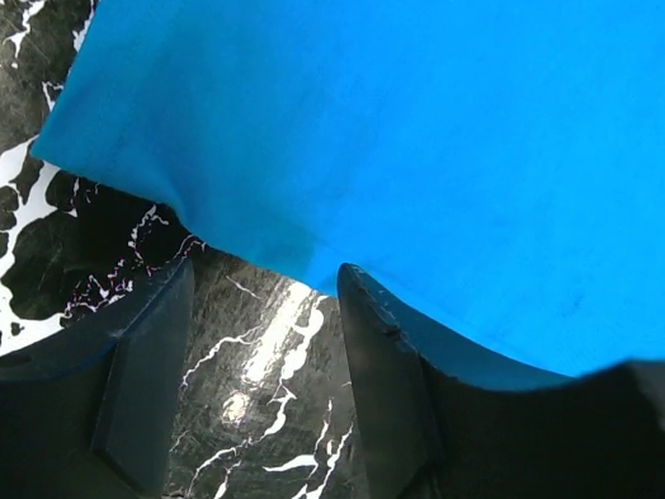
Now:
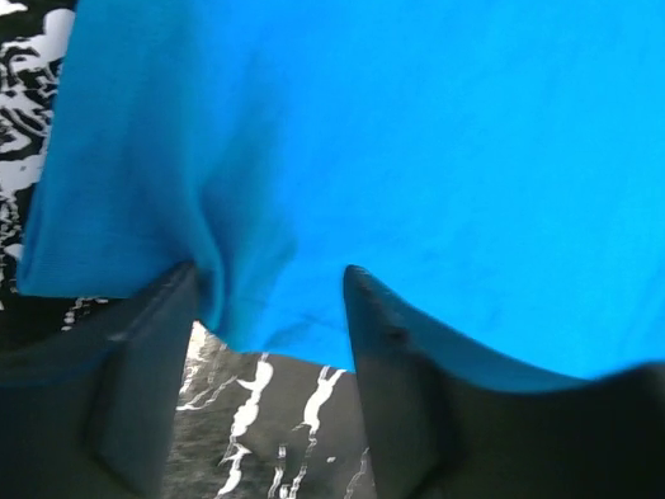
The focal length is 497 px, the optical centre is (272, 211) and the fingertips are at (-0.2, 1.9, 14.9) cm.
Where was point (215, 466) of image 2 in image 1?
[263, 405]
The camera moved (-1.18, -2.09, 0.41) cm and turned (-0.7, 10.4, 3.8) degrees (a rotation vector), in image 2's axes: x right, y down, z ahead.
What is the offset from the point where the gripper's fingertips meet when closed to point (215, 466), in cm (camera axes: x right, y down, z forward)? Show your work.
In image 1: (263, 405)
Lens distortion: small
Corrected for the turn = (263, 405) rotated by (0.7, -10.4, -3.8) degrees = (185, 405)
Disparity in y = 405 - 466 = -61 px
Pixels from centre = 405 - 211 = 194 px
Depth = (focal length * move down - pixels from centre * move ahead) / disparity = (497 * (-2.09) - 194 * 0.41) / (-61) = (-1038.73 - 79.54) / (-61) = -1118.27 / (-61) = 18.3 cm
Right of the camera = (x - centre x) * depth / focal length = (215 - 272) * 18.3 / 497 = -2.1 cm
Down from the camera = (y - centre y) * depth / focal length = (466 - 211) * 18.3 / 497 = 9.4 cm
From the fingertips = (right, down, depth) - fingertips = (-2.1, 9.4, 18.3) - (-0.2, 1.9, 14.9) = (-1.9, 7.5, 3.4) cm
Would the fingertips close on that exact spot? no
